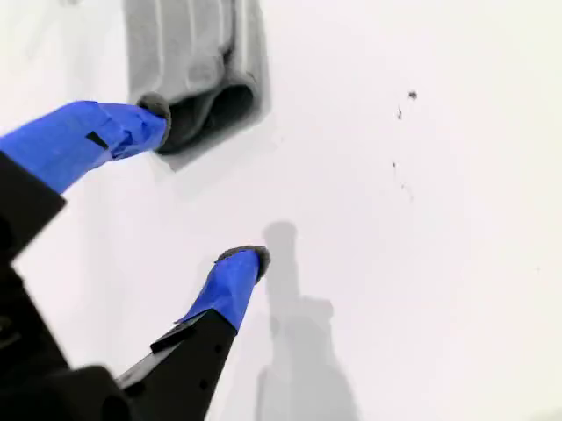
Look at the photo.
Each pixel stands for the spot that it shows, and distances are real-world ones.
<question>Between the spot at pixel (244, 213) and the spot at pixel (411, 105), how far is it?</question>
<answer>About 8.6 cm, straight-line.</answer>
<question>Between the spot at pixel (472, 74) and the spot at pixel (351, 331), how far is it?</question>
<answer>About 10.5 cm, straight-line.</answer>
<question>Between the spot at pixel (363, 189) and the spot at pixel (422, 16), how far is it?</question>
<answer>About 7.3 cm, straight-line.</answer>
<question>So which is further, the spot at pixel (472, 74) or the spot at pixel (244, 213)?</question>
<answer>Looks like the spot at pixel (244, 213).</answer>
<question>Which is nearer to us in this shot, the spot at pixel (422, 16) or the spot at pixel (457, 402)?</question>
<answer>The spot at pixel (457, 402) is closest.</answer>
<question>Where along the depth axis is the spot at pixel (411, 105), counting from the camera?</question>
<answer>Roughly 15.5 cm from the viewpoint.</answer>
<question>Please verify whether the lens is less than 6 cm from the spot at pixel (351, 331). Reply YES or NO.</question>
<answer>NO</answer>
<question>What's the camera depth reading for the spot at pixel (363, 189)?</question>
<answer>The spot at pixel (363, 189) sits about 16.0 cm away.</answer>
